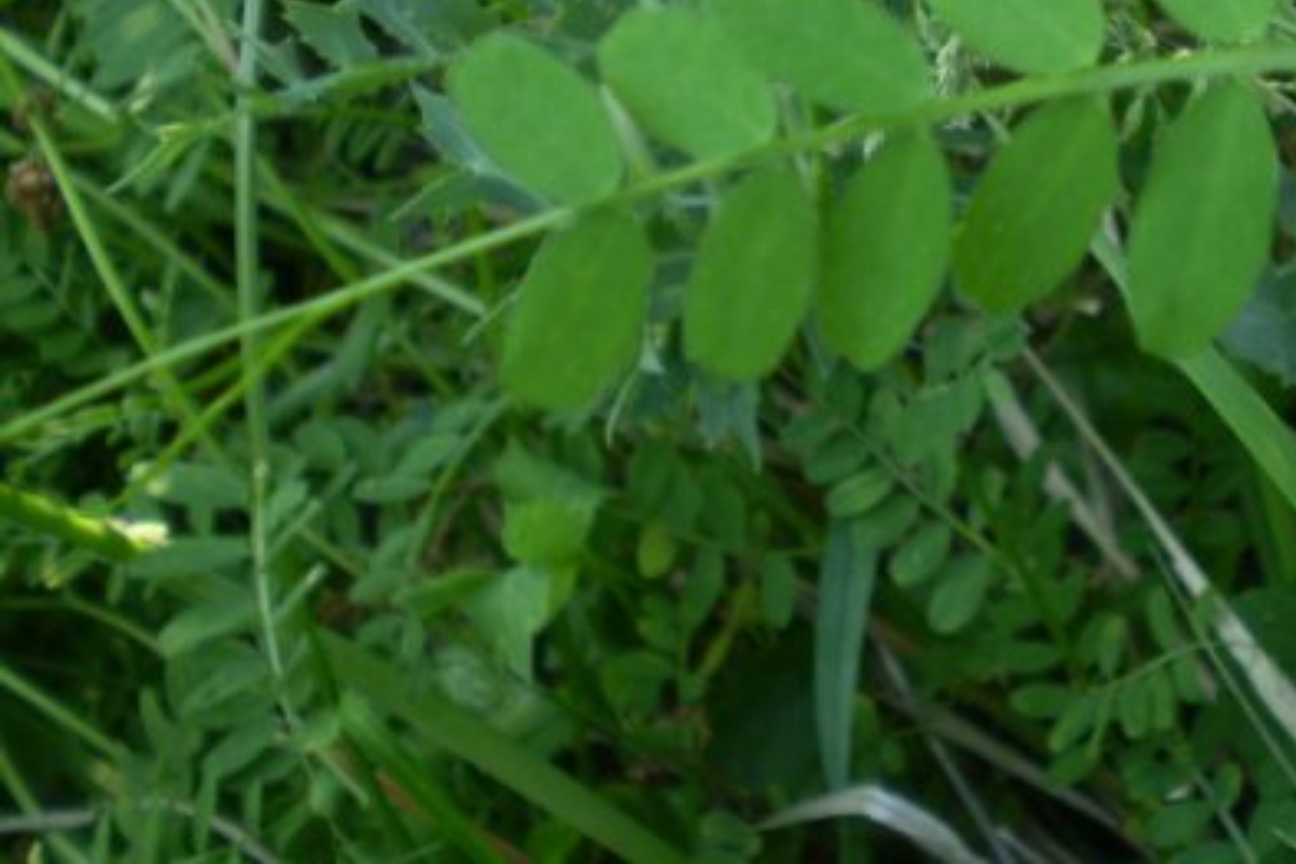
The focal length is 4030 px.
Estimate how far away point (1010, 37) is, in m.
0.225
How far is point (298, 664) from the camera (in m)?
0.334
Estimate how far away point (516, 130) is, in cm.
22.3
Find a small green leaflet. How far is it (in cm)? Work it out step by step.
Pixel: (1202, 222)
Opposite edges: (1165, 357), (1238, 84)
Apparent size = √((1238 − 1165)² + (357 − 84)²) = 283 px
Physical size ≈ 1.6 cm
Distance = focal length × physical size / apparent size = 4030 × 1.6 / 283 = 22.8 cm
